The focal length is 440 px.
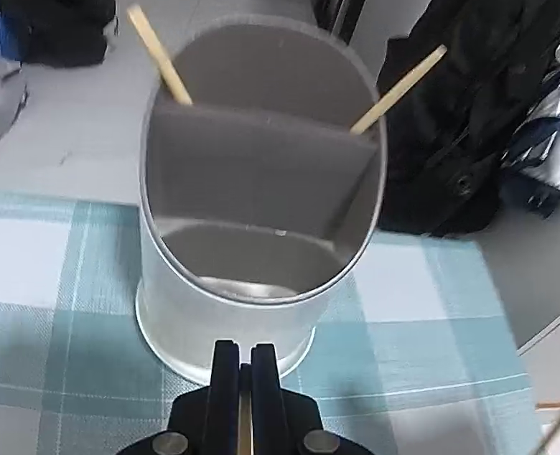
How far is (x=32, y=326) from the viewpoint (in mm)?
244

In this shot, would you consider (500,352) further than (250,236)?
Yes

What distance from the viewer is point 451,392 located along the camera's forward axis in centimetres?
29.5

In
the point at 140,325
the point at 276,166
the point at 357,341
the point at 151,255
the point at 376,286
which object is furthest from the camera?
the point at 376,286

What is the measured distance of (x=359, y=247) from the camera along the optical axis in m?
0.20

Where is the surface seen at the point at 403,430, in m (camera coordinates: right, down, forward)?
(0.085, 0.134, 0.266)

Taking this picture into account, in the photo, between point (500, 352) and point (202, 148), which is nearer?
point (202, 148)

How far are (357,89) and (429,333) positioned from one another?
0.21m

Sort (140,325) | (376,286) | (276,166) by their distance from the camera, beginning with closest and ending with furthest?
(276,166), (140,325), (376,286)

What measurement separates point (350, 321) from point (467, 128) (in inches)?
10.62

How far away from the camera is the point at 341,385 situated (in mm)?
280

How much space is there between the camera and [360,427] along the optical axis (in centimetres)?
26.2

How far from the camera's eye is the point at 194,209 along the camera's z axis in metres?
0.20

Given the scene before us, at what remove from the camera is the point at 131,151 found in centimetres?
100.5

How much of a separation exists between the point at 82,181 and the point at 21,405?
0.78 metres

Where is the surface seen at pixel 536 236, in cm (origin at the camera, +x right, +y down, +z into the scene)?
(31.2, 0.7, 47.3)

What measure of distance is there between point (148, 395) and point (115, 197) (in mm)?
729

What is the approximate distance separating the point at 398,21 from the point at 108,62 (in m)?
0.88

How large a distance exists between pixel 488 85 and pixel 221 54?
1.106 ft

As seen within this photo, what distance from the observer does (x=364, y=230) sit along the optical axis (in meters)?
0.20

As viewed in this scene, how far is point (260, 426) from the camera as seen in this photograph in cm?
8.6

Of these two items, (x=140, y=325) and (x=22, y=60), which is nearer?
(x=140, y=325)

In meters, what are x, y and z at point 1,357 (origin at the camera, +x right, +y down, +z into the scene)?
(-0.169, 0.079, 0.224)
